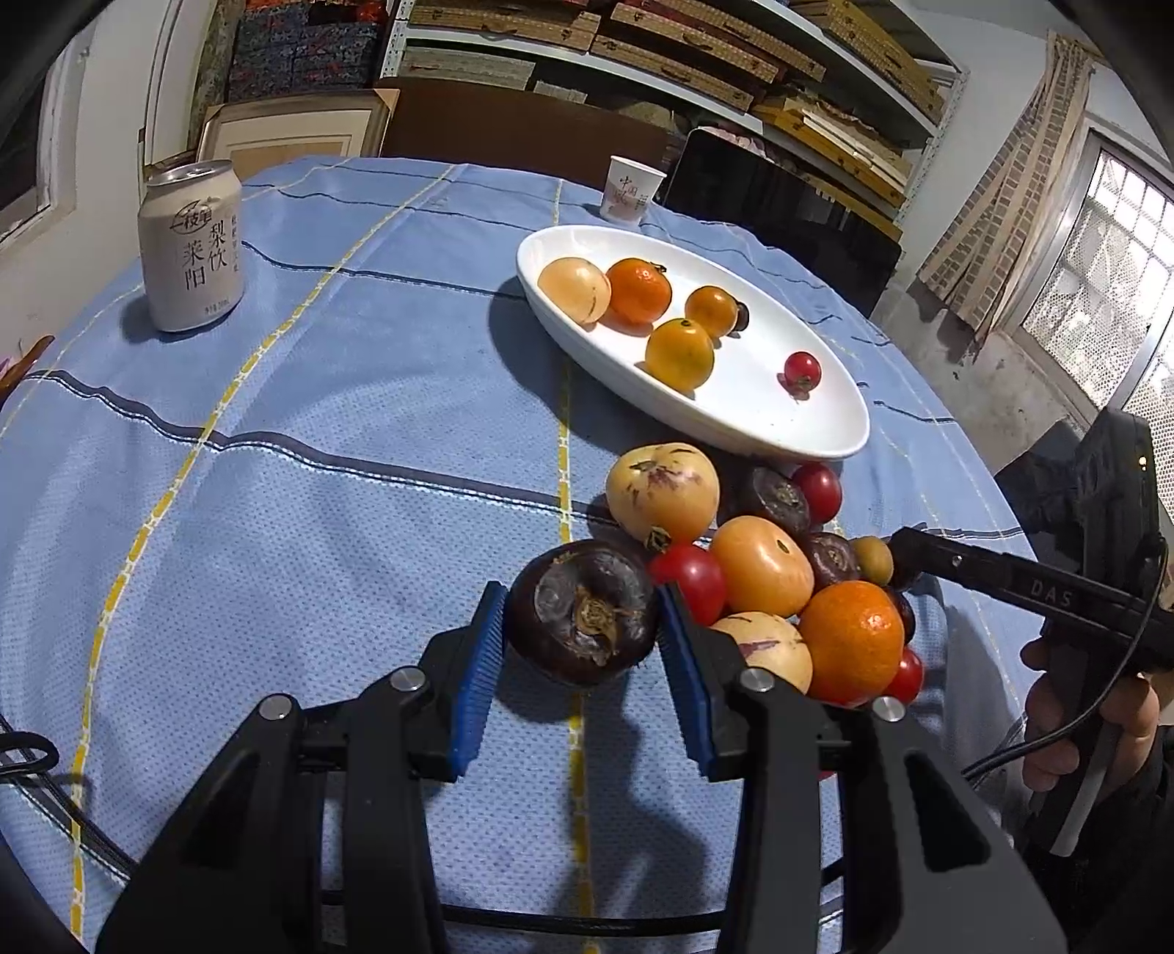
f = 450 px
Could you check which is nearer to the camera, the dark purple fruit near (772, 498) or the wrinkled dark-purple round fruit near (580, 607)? The wrinkled dark-purple round fruit
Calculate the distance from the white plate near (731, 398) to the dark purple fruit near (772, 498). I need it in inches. 3.7 in
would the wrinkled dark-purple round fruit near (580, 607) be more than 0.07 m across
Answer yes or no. No
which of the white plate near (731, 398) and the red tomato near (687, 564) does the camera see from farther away The white plate
